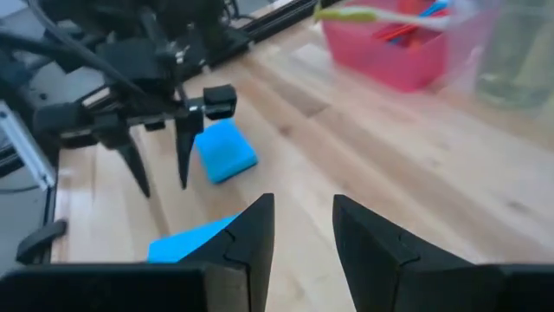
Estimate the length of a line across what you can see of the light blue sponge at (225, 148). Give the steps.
Real size: about 6.4 cm
Edges: (202, 161), (245, 139)
Size in the image = sqrt((245 - 202)^2 + (161 - 139)^2) = 48 px
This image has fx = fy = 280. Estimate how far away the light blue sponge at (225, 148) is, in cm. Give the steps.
Depth = focal length * real size / size in the image = 280 * 6.4 / 48 = 37.3 cm
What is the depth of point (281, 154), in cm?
35.6
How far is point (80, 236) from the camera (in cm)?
36.0
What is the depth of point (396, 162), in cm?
29.9
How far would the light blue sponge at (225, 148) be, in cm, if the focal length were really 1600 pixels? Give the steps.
Depth = focal length * real size / size in the image = 1600 * 6.4 / 48 = 213.3 cm
